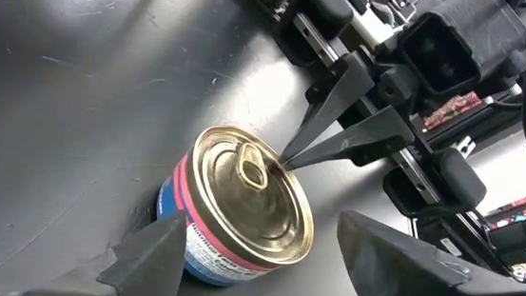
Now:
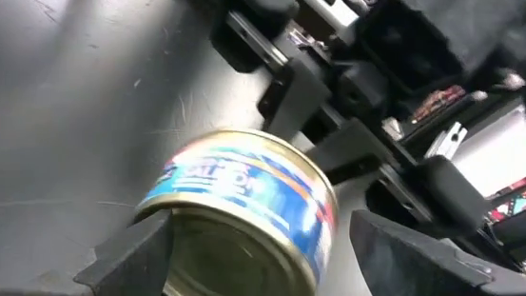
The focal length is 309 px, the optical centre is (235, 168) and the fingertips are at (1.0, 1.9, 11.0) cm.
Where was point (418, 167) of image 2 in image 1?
[434, 155]
